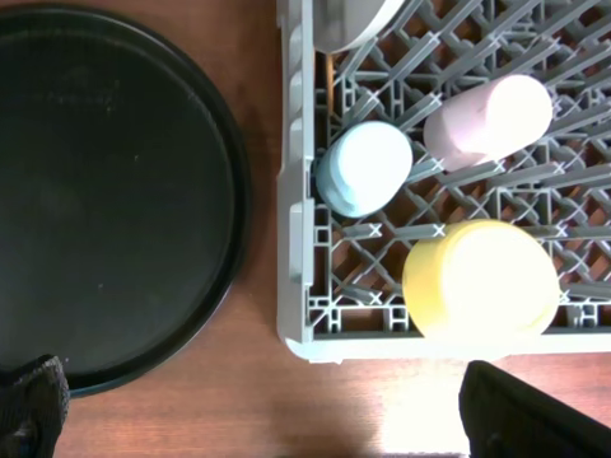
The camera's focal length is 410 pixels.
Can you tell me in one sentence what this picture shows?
A view from above of a wooden surface holding a round black tray or plate beside a light-grey rack with several pastel-coloured, cup-like items in it.
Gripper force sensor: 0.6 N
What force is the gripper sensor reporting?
The gripper force sensor reports 0.6 N.
How far would the fingers have to move in a straight line to touch the upturned yellow bowl located at (483, 280)? Use a full sentence.
Right now, the upturned yellow bowl located at (483, 280) is 27.6 cm from the gripper tips.
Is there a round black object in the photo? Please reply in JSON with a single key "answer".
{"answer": "yes"}
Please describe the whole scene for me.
On a reddish-brown wooden surface, a round black tray or plate sits on the left and a light-grey rack with a lattice base sits on the right. The rack holds yellow, light-blue, pink and white items that look like upturned cups or bowls. Dark gripper fingers show at the two lower corners, and bright light reflects off the surface near the bottom.
Where does the light-blue cup located at (363, 166) sit, left or right, with respect to the gripper? Use a full sentence.
In the photo, the light-blue cup located at (363, 166) is found to the right of the gripper.
Say how far the tool tip is from the pink cup located at (489, 120). Use a full sentence.
From the fingertips, the distance to the pink cup located at (489, 120) comes to 31.6 cm.
After going 56 cm forward, am I still short of the light-blue cup located at (363, 166)? Answer yes or no.
no
